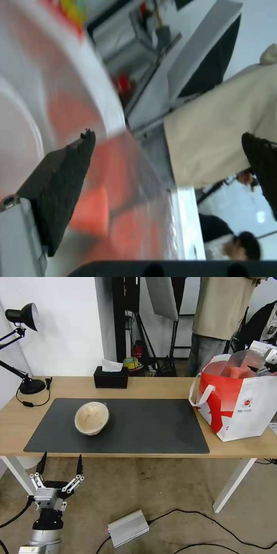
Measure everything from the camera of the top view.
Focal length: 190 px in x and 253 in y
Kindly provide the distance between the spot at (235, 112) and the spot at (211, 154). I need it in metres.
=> 0.166 m
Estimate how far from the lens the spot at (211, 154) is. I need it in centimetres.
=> 79.6 cm
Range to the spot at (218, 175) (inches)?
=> 33.0 in
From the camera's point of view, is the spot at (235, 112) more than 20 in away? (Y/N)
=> Y
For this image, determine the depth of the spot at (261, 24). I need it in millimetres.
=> 2109 mm
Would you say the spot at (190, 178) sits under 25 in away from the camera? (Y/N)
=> N
